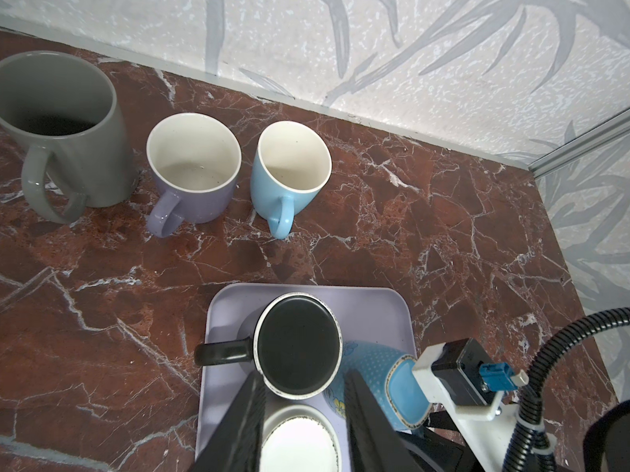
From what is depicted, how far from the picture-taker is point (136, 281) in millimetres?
275

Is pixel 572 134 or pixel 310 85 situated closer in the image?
pixel 310 85

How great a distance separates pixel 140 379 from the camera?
250 mm

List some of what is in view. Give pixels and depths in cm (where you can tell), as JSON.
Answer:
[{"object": "grey mug", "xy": [63, 122], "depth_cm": 24.4}, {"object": "lilac mug", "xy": [194, 171]}, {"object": "pale blue mug", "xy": [287, 171], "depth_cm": 33.8}]

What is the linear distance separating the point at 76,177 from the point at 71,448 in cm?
21.8

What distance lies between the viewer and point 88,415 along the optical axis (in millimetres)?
227

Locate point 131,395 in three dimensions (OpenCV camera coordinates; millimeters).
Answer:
(-173, 141, 243)

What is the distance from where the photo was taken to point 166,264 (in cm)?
29.1

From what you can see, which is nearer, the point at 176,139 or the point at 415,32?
the point at 176,139

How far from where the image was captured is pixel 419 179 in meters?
0.51

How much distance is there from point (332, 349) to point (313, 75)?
0.41 m

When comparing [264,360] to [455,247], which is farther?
[455,247]

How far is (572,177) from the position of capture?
66.6 centimetres

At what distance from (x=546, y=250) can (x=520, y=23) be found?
0.42 meters

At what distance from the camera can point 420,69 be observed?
0.46 metres

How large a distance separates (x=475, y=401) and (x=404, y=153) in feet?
1.39

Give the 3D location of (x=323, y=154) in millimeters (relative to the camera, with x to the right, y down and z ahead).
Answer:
(9, -85, 299)

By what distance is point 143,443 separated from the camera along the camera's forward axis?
23.6 centimetres
